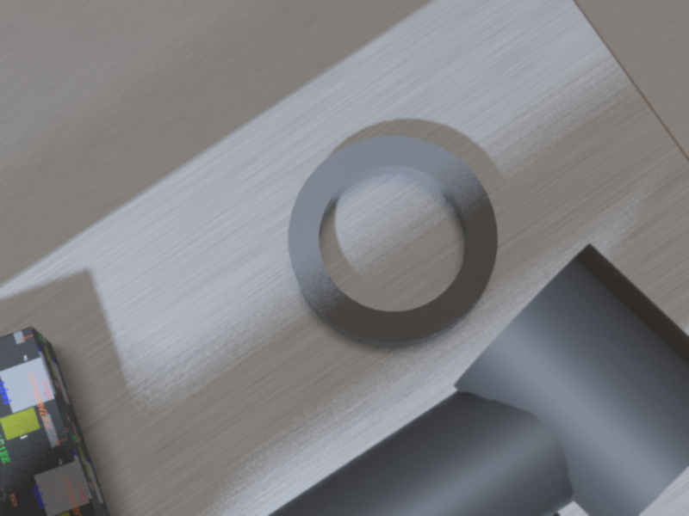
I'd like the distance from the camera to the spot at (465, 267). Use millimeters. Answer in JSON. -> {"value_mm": 1130}
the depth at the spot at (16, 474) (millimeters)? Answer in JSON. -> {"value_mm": 1062}
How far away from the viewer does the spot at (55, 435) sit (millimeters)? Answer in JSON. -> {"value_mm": 1065}
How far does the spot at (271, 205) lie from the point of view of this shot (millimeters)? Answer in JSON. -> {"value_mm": 1159}
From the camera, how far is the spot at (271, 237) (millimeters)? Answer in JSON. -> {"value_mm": 1156}
